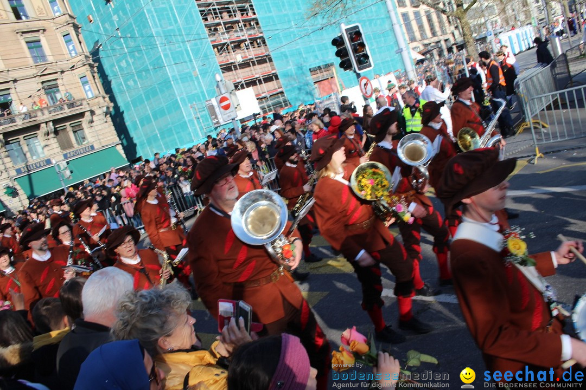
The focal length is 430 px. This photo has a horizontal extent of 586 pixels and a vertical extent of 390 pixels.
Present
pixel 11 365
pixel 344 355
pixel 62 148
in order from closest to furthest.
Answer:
1. pixel 344 355
2. pixel 11 365
3. pixel 62 148

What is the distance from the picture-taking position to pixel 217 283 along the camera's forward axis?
3.26 meters

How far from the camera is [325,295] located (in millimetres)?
5879

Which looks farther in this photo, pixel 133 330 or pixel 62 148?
pixel 62 148

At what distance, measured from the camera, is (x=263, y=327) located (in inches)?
131

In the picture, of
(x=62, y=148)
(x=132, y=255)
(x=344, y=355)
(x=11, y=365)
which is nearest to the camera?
(x=344, y=355)

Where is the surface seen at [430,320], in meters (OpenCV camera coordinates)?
(1.41, 1.29, 4.42)

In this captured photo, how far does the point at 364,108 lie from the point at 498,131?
496 centimetres

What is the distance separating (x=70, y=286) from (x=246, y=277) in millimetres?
1371

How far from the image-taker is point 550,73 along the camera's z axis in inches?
500

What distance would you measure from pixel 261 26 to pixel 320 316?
1698 inches

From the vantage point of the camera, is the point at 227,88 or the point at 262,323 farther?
the point at 227,88

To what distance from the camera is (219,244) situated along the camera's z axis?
10.6 feet

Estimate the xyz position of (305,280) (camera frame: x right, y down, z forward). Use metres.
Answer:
(0.20, 1.32, 6.65)

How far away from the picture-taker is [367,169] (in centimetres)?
436

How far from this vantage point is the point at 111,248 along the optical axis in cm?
508

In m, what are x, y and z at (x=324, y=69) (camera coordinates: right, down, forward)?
(3.55, -14.13, 48.16)

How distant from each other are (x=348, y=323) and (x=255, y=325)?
7.33 ft

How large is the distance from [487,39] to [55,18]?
36.6 metres

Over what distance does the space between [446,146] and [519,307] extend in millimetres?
3281

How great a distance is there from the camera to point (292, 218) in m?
9.79

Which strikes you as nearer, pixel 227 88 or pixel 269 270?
pixel 269 270

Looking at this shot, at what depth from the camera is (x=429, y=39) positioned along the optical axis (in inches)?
2456
